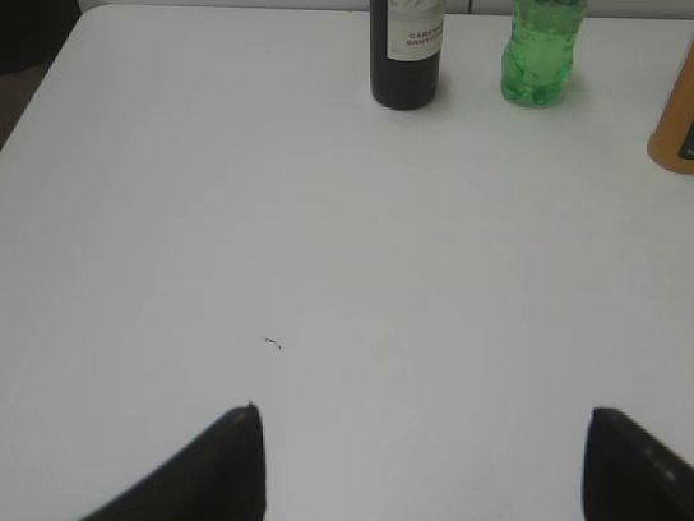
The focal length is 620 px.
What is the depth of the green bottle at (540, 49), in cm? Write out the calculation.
True size ≈ 5.2 cm
Edges: (508, 43), (572, 56)
Size in pixels = sqrt((572 - 508)^2 + (56 - 43)^2) = 65 px
Depth = focal length * true size / size in pixels = 620 * 5.2 / 65 = 49.6 cm
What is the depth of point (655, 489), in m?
0.088
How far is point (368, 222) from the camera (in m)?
0.439
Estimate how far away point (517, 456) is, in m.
0.332
